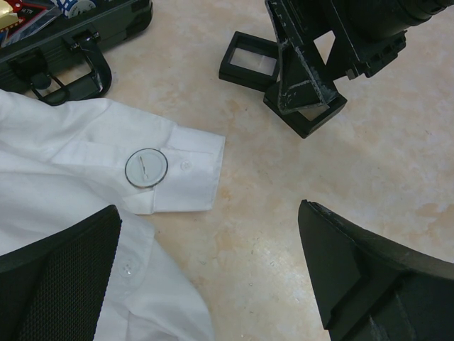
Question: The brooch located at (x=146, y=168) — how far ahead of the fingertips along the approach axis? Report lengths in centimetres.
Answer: 11.8 cm

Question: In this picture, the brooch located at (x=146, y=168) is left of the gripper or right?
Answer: Left

